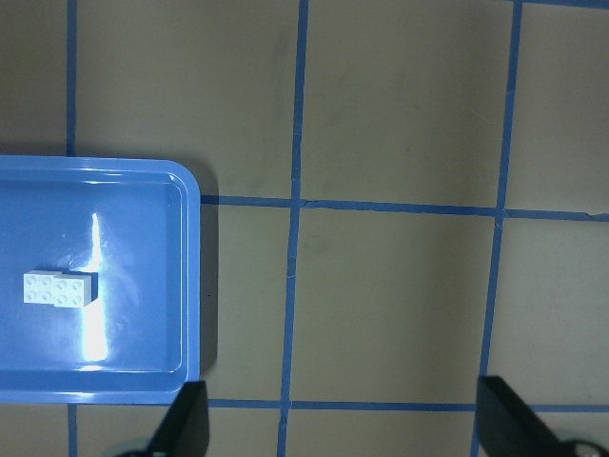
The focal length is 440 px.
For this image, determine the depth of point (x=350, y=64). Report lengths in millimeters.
481 mm.
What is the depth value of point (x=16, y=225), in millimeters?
481 mm.
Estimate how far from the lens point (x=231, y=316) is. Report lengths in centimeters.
50.9 cm.
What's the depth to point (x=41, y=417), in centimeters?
51.2 cm.
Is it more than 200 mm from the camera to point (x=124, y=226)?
Yes.
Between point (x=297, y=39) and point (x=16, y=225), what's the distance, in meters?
0.366 m.
